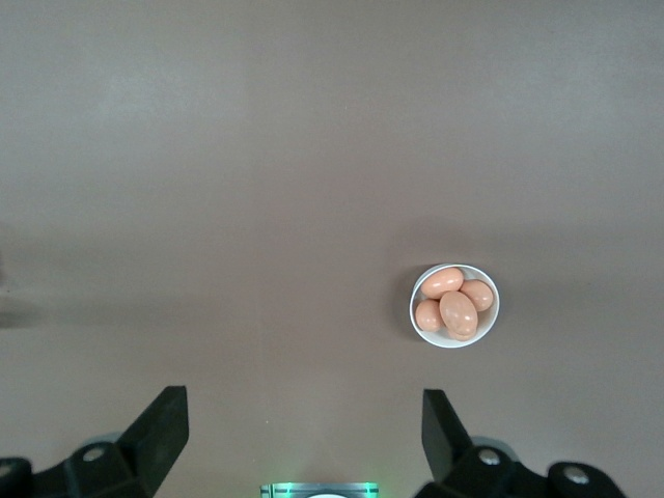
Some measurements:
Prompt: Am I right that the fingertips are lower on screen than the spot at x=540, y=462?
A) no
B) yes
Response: A

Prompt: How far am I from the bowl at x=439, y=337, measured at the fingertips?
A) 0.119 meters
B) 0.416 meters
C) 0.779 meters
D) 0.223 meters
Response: B

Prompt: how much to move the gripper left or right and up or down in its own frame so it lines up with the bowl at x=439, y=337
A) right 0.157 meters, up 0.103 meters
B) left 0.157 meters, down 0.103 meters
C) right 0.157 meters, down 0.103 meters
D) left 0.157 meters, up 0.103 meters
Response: C

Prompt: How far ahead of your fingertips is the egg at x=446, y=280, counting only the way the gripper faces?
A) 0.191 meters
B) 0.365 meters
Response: B

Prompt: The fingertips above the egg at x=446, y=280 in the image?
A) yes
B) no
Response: B

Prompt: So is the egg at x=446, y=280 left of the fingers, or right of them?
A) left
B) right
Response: B

